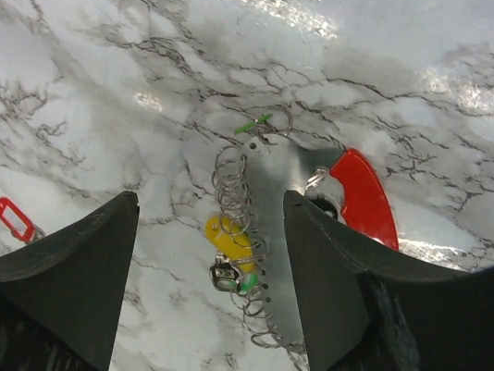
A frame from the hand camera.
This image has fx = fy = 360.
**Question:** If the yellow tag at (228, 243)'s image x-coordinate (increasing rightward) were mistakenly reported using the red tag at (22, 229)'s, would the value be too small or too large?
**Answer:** too small

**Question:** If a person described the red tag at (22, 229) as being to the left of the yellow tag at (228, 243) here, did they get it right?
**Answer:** yes

